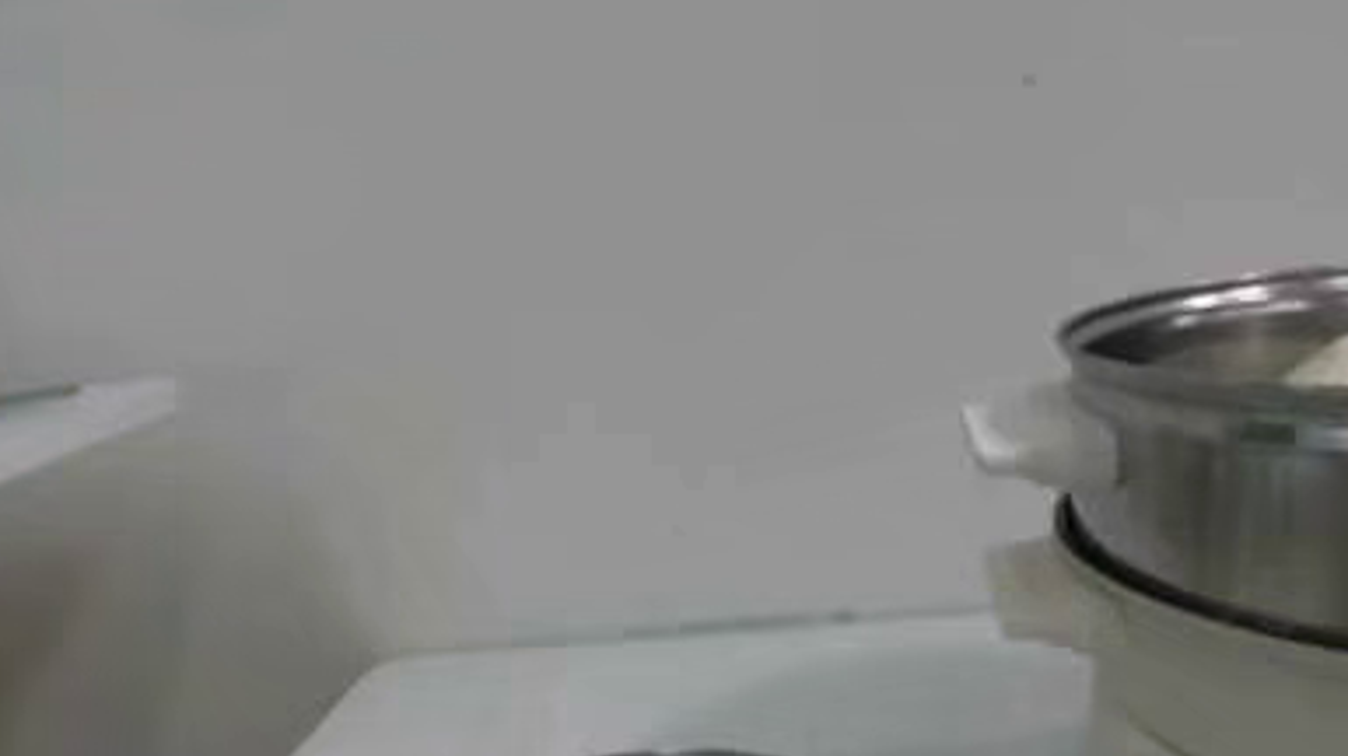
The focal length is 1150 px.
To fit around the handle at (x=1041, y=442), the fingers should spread 50 millimetres.
